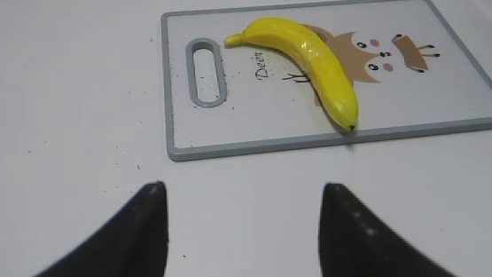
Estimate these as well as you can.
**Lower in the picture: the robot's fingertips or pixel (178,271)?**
Pixel (178,271).

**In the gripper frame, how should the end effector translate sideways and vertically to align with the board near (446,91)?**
Right: 22.7 cm / down: 8.8 cm.

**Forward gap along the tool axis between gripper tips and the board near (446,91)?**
Around 35.7 cm.

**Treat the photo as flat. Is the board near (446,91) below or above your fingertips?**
Above.

